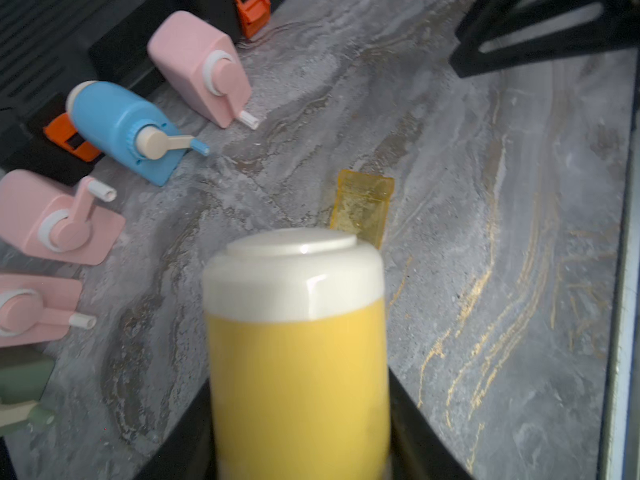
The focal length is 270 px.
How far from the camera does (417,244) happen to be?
0.810 ft

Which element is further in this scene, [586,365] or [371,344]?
[586,365]

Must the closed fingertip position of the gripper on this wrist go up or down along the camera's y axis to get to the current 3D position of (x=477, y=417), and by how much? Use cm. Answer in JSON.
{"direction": "down", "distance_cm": 8.0}

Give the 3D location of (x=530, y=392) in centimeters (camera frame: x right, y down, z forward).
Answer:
(15.9, 10.8, 21.9)

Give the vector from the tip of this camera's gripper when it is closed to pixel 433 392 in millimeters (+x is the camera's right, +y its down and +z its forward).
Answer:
(94, 67, 127)

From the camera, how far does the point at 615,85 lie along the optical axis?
0.854 feet

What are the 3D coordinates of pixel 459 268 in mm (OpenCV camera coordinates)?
(120, 22, 241)

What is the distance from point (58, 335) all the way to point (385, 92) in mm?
396

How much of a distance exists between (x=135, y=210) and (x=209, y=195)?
8.5 centimetres

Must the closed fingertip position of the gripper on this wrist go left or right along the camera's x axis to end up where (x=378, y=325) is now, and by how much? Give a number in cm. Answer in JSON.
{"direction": "right", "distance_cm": 2.0}

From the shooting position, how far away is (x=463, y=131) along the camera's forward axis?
0.866 ft

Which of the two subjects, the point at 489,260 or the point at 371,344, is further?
the point at 489,260

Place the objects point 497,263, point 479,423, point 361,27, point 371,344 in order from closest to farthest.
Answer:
1. point 371,344
2. point 479,423
3. point 497,263
4. point 361,27

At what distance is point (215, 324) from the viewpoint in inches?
2.62

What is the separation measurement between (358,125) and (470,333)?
8.05 inches

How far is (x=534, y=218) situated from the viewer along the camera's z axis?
24.3 cm

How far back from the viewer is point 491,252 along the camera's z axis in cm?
24.1

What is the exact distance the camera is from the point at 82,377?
0.248m

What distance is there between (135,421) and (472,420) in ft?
0.924

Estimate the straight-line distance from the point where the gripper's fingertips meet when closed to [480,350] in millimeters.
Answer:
189

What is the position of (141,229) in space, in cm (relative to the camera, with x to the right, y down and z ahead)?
(-18.9, -1.1, 27.3)

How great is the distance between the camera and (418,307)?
0.777 ft

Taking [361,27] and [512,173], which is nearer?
[512,173]

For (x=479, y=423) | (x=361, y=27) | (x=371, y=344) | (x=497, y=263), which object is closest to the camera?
(x=371, y=344)

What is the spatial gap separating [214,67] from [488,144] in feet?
0.853

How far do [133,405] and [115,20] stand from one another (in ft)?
1.119

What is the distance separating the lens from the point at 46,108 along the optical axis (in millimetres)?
226
